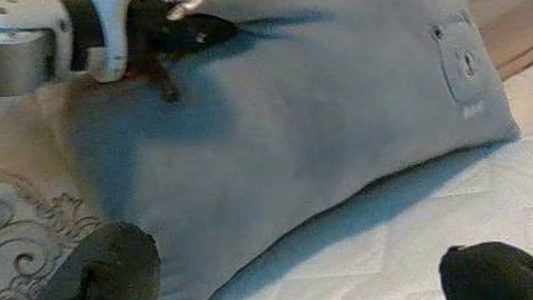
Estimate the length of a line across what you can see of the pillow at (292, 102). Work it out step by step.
Actual size ≈ 37.2 cm
Opposite edges: (103, 213), (465, 3)
Size in the image = √((465 - 103)² + (213 - 3)²) = 419 px
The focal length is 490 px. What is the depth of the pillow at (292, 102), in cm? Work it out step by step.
Distance = focal length × actual size / size in the image = 490 × 37.2 / 419 = 43.5 cm
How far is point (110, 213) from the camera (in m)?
0.403
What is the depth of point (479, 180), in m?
0.456
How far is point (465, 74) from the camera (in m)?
0.439
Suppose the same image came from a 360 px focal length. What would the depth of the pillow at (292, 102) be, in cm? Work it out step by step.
Distance = focal length × actual size / size in the image = 360 × 37.2 / 419 = 32.0 cm
